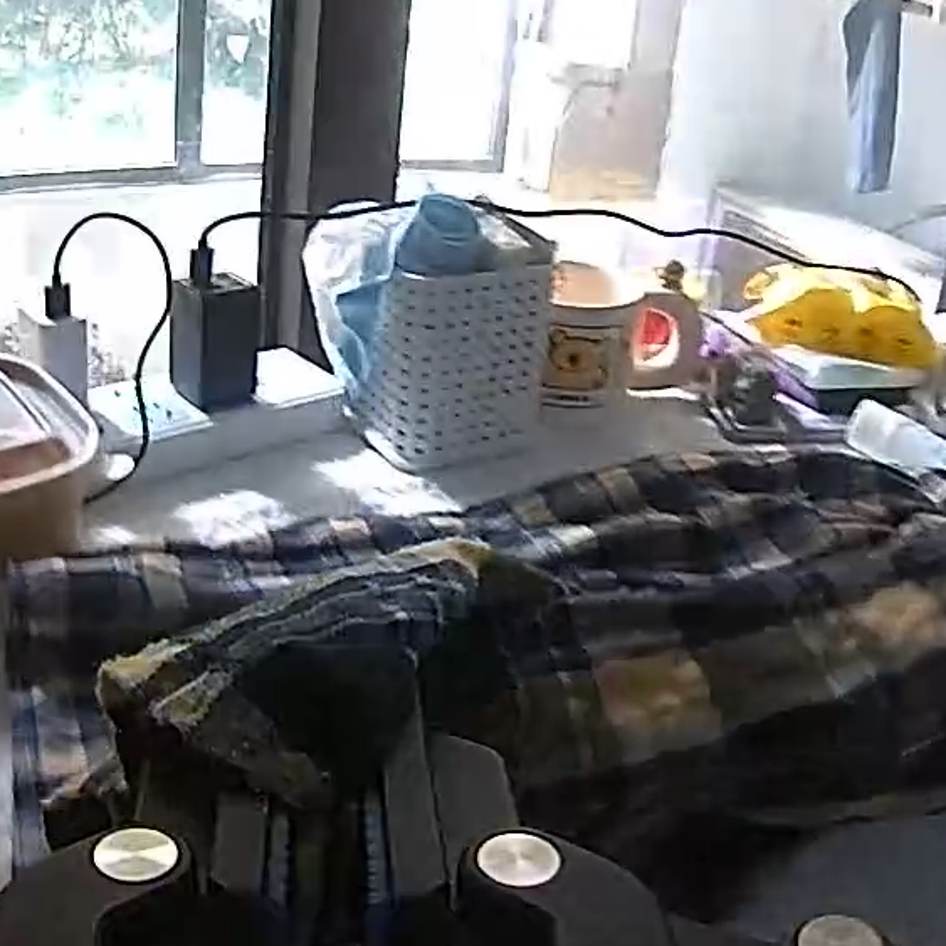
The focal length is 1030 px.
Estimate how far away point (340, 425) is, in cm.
60.8
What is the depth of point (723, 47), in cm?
218.0
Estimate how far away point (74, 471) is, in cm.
44.4
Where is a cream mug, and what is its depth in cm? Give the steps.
Pixel: (600, 308)
Edge pixels: (618, 393), (630, 278)
Size in the image = sqrt((630 - 618)^2 + (393 - 278)^2) = 116 px
True size: about 7.2 cm
Distance from the camera = focal length * true size / size in the image = 1030 * 7.2 / 116 = 63.9 cm
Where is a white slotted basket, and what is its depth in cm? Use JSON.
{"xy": [461, 346], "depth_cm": 54.8}
